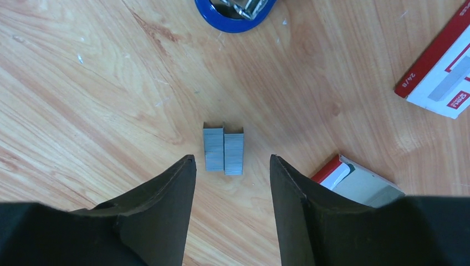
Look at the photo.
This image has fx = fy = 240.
Question: From the fingertips, how far forward (along the gripper axis) is the grey staple strip @ (213, 134) in mm? Roughly is fine. Format: JSON
Answer: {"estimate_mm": 13}

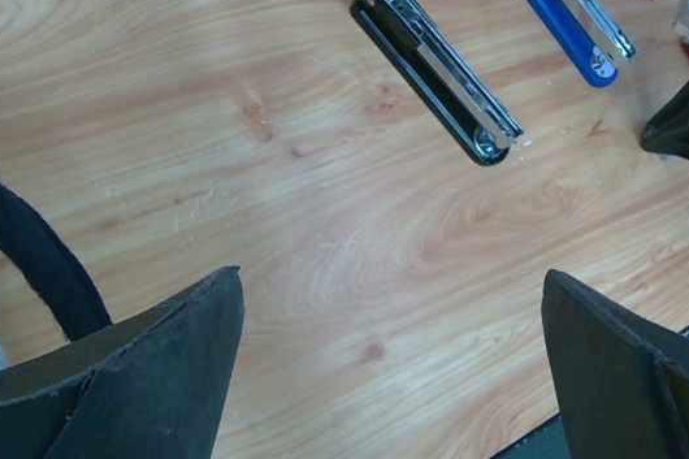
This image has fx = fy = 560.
Question: From the fingertips, how far forward (along the gripper axis) is the blue stapler @ (590, 37) in mm? Roughly is fine. Format: JSON
Answer: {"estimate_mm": 308}

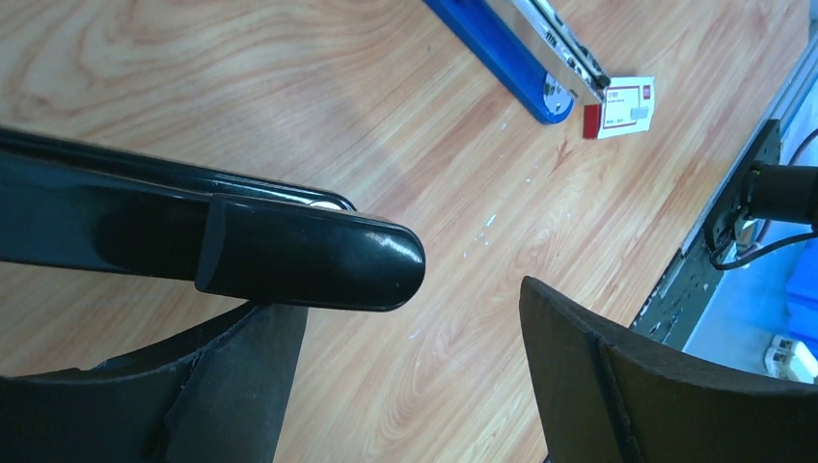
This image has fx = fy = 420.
Question: From the fingertips, how far forward (along the gripper axis) is the blue stapler @ (512, 31) in mm? Roughly is fine. Format: JSON
Answer: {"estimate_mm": 125}

